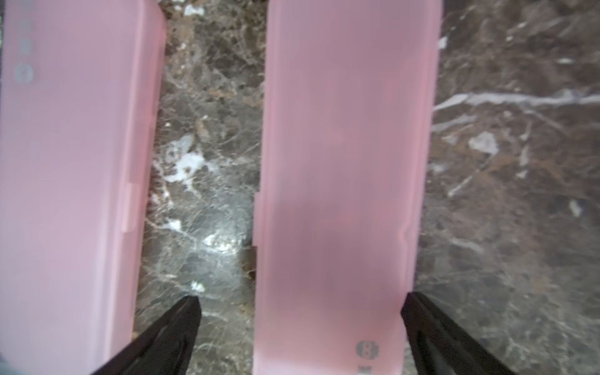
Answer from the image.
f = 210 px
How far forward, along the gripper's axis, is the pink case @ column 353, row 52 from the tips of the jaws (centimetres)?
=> Roughly 6.3 centimeters
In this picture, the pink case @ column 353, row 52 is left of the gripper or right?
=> Right
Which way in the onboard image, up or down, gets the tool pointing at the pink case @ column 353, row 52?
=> Up
